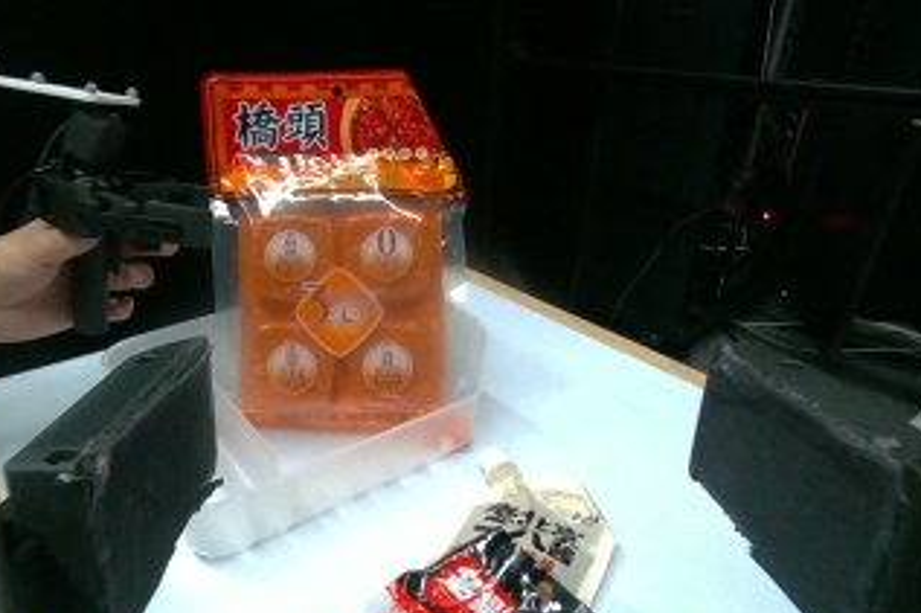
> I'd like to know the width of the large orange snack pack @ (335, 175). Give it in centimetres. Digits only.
17.7
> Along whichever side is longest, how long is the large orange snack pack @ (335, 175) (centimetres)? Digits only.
25.6
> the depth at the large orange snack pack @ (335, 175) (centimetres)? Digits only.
45.1
